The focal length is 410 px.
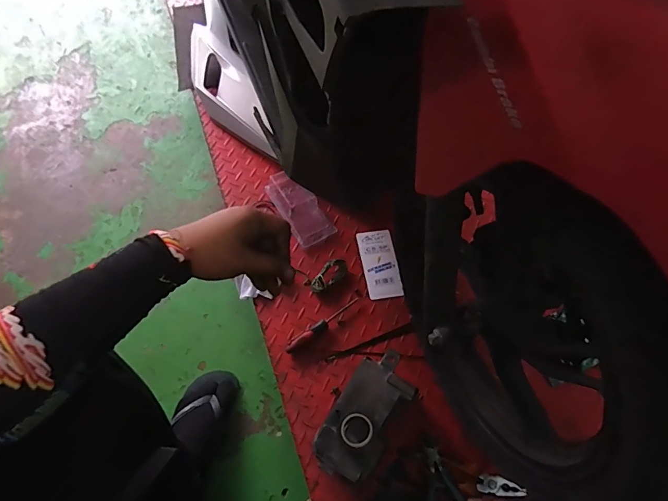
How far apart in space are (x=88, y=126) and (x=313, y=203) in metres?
0.750

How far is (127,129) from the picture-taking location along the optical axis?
3.790ft

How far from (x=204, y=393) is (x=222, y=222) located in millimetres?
518

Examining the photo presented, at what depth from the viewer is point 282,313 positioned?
75.9 centimetres

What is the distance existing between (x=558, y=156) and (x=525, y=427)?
0.399m

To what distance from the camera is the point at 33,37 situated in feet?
4.419

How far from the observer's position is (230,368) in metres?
0.859

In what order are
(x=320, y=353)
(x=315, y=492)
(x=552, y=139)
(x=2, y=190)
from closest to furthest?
1. (x=552, y=139)
2. (x=315, y=492)
3. (x=320, y=353)
4. (x=2, y=190)

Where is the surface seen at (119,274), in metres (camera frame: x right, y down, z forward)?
(-0.193, 0.023, 0.364)

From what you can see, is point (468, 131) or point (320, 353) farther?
point (320, 353)

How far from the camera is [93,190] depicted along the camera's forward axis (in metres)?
1.070

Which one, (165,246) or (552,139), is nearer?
(552,139)

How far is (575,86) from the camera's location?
22.2cm

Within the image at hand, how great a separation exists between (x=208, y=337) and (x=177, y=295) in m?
0.122

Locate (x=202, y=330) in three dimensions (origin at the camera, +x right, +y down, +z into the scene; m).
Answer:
(-0.292, 0.181, 0.896)

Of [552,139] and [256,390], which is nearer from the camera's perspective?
[552,139]

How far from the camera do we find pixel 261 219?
433 mm

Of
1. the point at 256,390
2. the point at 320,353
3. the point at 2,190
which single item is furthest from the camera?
the point at 2,190

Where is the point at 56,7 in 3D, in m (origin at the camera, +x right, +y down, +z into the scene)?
(-0.924, -0.803, 1.408)

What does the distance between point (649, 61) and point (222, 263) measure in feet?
1.165

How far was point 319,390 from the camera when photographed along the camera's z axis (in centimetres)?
69.3

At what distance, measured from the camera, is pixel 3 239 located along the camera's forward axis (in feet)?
3.210

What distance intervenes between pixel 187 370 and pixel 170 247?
1.834ft
